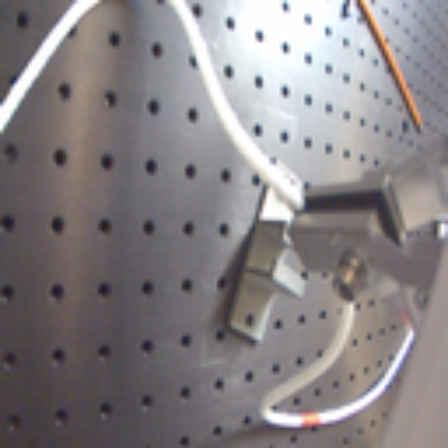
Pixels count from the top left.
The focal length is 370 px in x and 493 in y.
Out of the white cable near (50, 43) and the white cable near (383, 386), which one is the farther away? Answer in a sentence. The white cable near (383, 386) is more distant.
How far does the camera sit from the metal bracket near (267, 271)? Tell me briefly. Approximately 216 millimeters.
